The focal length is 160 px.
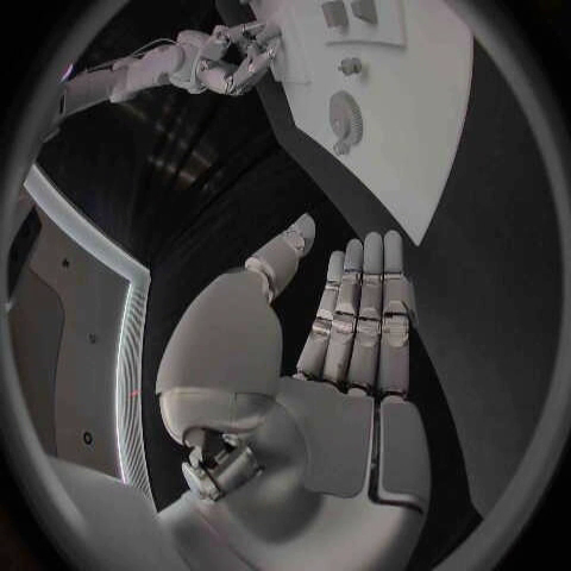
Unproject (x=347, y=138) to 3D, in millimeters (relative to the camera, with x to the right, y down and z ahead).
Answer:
(81, -156, 173)

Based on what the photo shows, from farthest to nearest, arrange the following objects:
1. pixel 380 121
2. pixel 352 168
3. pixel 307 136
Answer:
pixel 307 136 → pixel 352 168 → pixel 380 121

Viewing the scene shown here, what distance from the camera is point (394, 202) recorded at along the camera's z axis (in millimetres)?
171

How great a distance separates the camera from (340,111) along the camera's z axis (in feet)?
0.491

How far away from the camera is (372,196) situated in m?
0.223

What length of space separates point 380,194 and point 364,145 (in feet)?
0.195

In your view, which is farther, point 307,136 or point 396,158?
point 307,136

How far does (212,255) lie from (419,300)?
4.988ft

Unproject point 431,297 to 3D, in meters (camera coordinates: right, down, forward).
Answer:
(0.203, 0.016, 0.171)

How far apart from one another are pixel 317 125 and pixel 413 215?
0.233 m

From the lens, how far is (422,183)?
11.2 centimetres

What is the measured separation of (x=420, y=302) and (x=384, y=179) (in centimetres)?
16.3

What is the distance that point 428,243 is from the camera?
143 mm

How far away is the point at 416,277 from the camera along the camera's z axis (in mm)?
192

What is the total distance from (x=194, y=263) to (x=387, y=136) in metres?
1.669

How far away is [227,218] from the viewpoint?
1503 millimetres

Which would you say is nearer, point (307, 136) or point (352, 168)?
point (352, 168)

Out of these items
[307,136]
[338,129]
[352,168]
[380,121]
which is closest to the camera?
[380,121]

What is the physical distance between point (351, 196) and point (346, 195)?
0.99 inches

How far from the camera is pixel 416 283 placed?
198 mm

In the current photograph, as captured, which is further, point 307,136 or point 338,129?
point 307,136

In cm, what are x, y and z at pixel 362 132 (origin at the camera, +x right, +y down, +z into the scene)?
(9.4, -15.3, 15.5)

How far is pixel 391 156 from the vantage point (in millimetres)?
134
